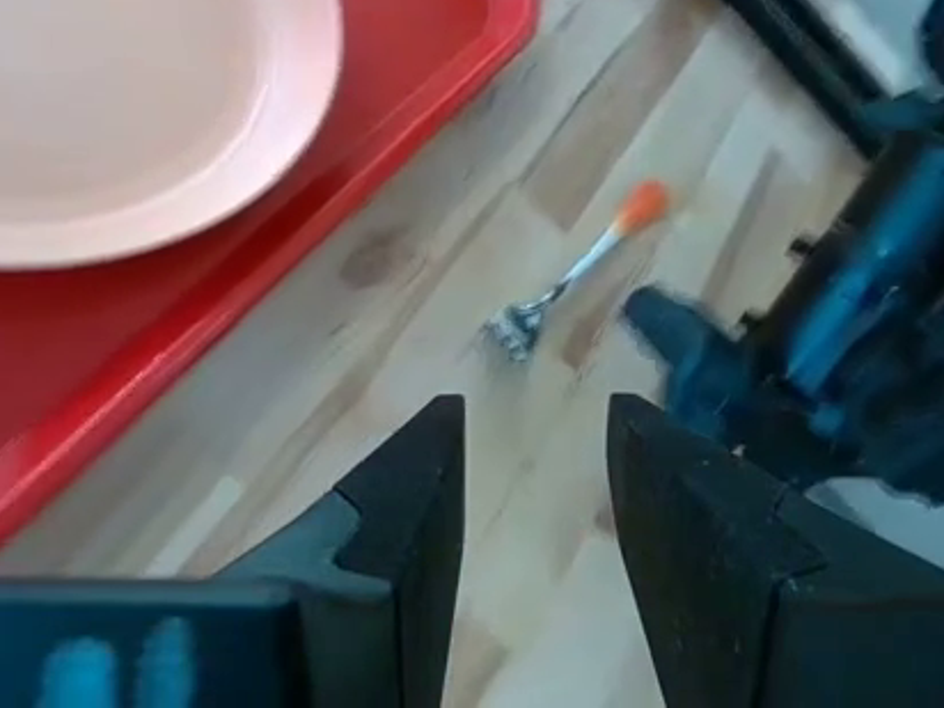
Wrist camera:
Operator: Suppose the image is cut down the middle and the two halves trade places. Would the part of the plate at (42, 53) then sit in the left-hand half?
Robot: no
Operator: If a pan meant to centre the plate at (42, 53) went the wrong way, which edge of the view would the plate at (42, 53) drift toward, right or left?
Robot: left
